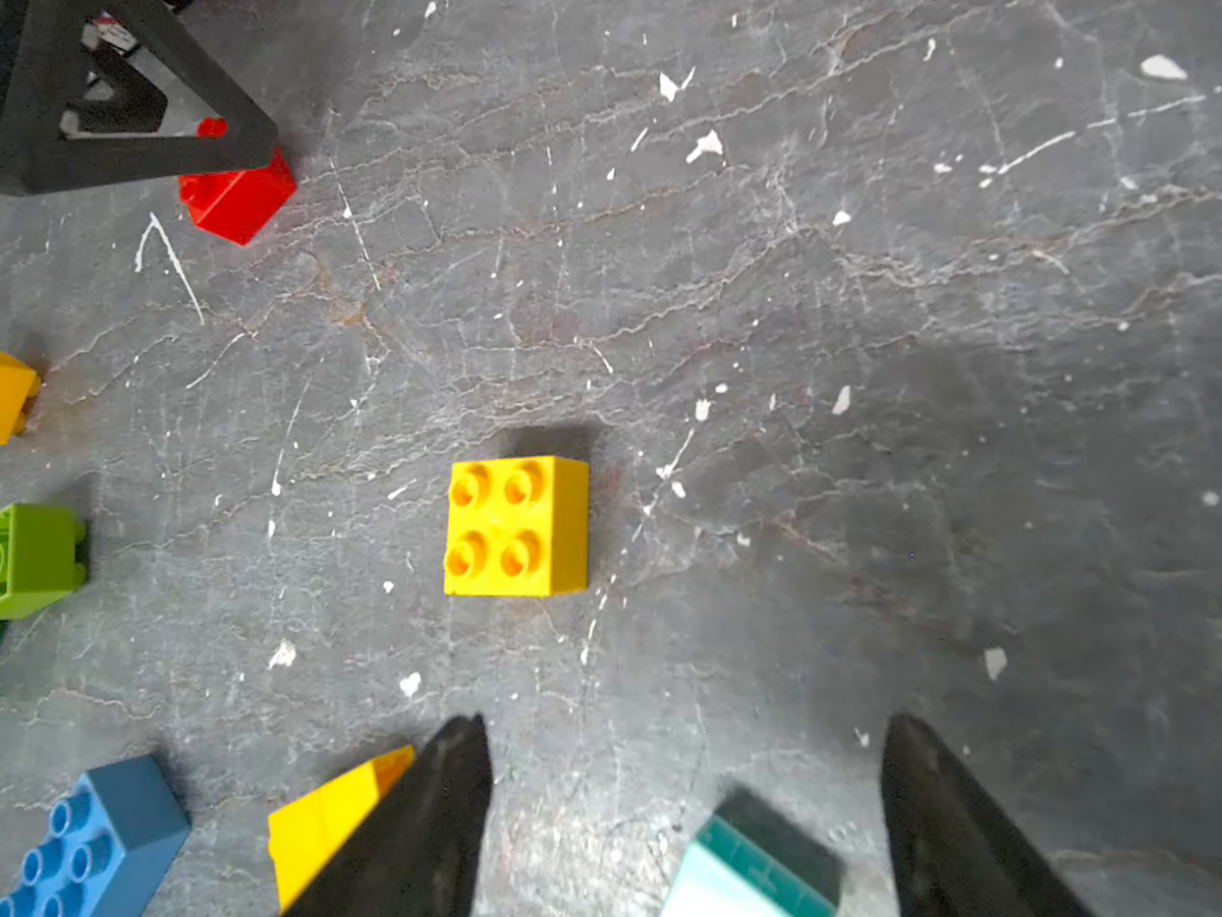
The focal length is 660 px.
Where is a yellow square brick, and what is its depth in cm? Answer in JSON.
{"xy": [517, 527], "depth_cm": 16.7}
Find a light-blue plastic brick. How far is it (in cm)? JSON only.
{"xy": [743, 888], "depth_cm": 13.7}
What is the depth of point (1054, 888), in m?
0.07
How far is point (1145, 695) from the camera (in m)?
0.13
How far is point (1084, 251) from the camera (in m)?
0.15
